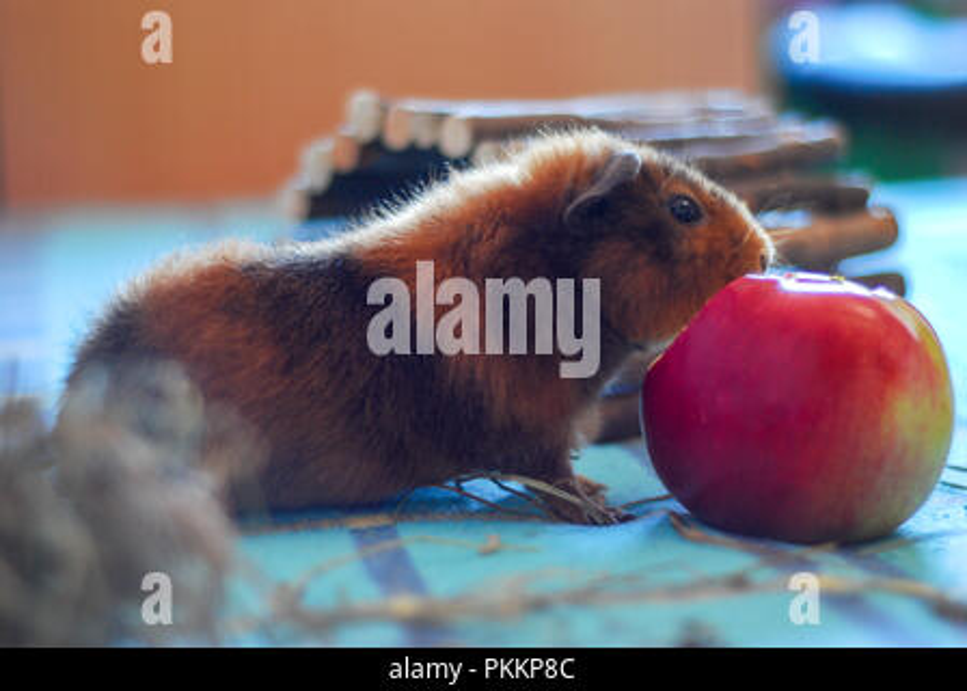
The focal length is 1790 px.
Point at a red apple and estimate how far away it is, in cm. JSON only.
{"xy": [801, 411], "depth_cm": 40.6}
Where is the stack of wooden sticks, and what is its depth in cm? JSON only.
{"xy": [657, 122], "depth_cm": 67.4}
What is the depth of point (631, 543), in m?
0.428
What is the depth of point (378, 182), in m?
0.708
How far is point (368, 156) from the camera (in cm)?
68.8
